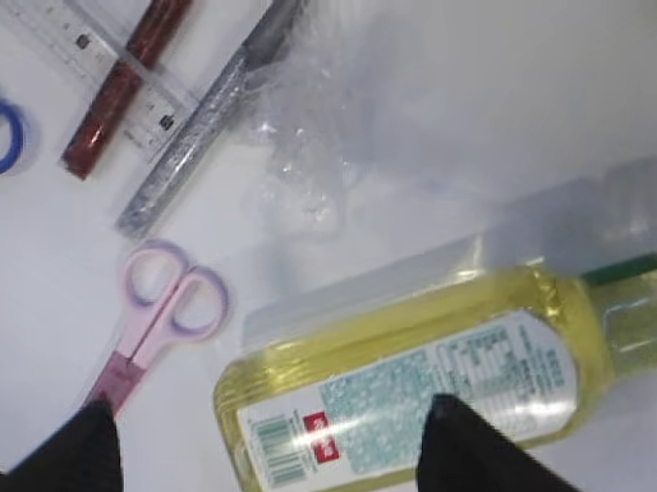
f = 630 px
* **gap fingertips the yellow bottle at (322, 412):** 11.1 centimetres
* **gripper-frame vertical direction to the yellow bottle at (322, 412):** down
